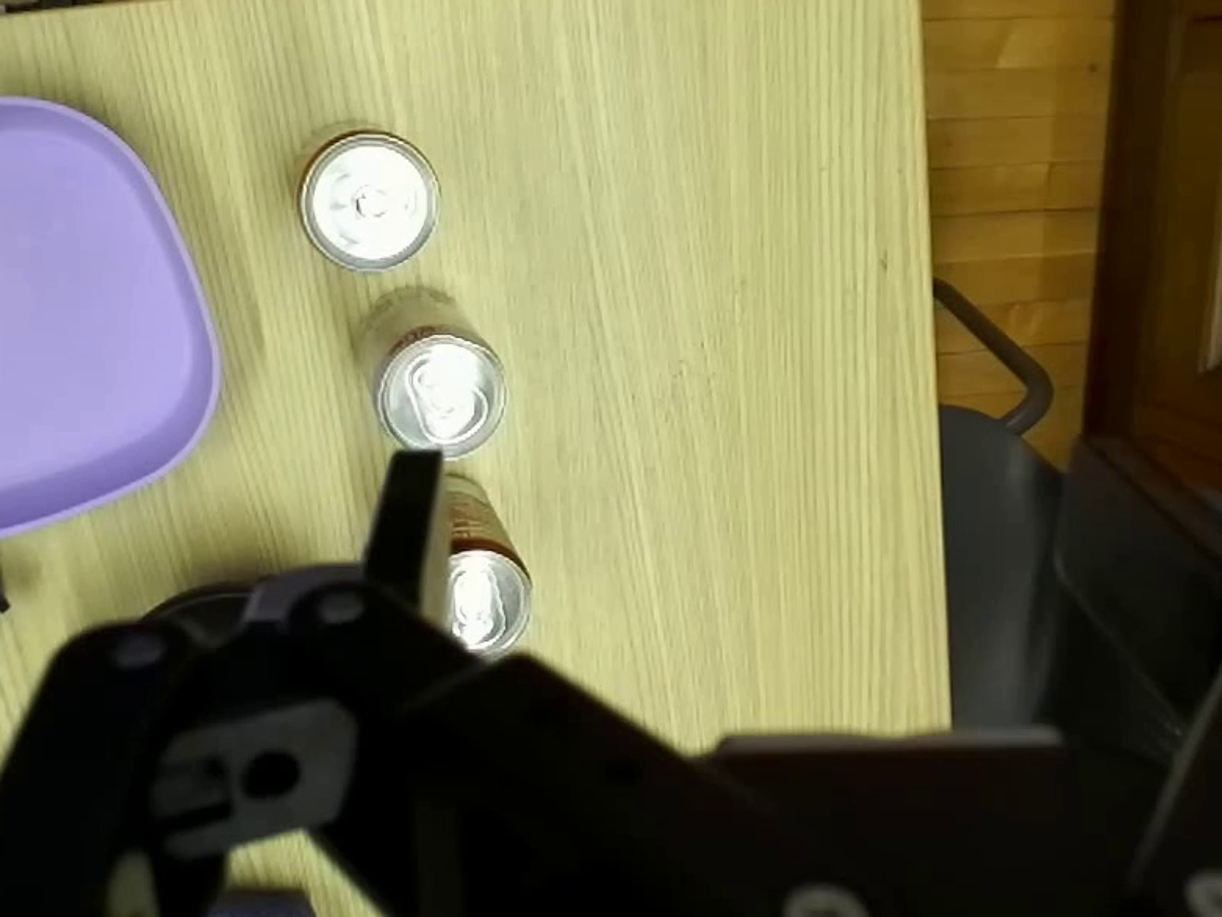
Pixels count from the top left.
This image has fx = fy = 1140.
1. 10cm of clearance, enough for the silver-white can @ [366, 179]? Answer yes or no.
Yes.
